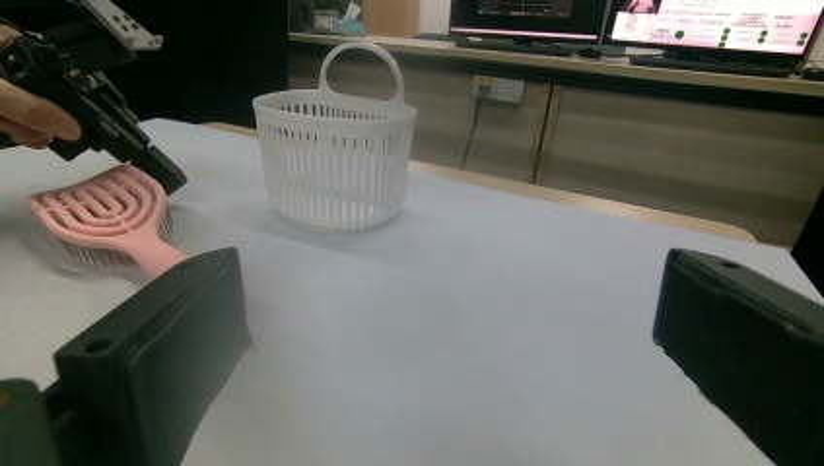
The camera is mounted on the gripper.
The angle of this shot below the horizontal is 28°.
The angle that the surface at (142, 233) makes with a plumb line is 81°.
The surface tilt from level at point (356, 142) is 84°.
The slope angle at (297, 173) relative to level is 90°.
